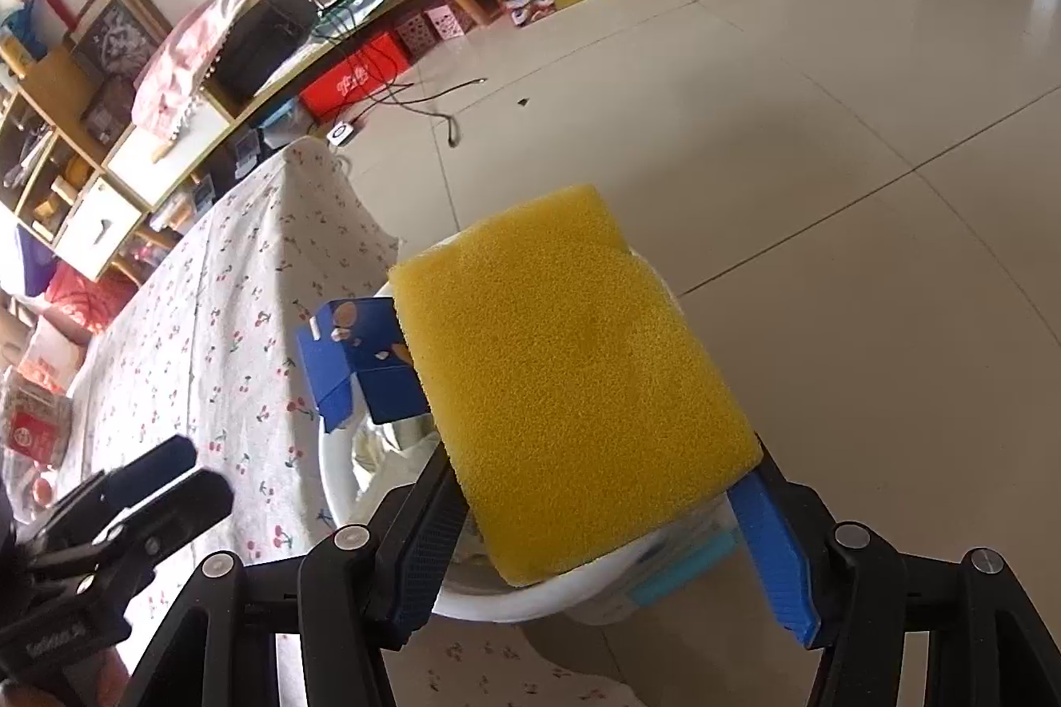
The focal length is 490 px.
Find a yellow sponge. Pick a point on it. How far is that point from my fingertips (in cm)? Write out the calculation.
Where the fingertips would meet: pixel (604, 451), depth: about 12.9 cm
Yellow sponge: pixel (586, 417), depth: about 9.8 cm
Ahead = object depth - fingertip depth = 9.8 - 12.9 = -3.1 cm
Right of the fingertips: about -0.4 cm
Down from the fingertips: about -1.6 cm
Straight-line distance = sqrt(ahead^2 + right^2 + down^2) = sqrt((-3.1)^2 + (-0.4)^2 + (-1.6)^2) = 3.5 cm
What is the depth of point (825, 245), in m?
0.528
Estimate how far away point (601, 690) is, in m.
0.259
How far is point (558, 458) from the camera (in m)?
0.095
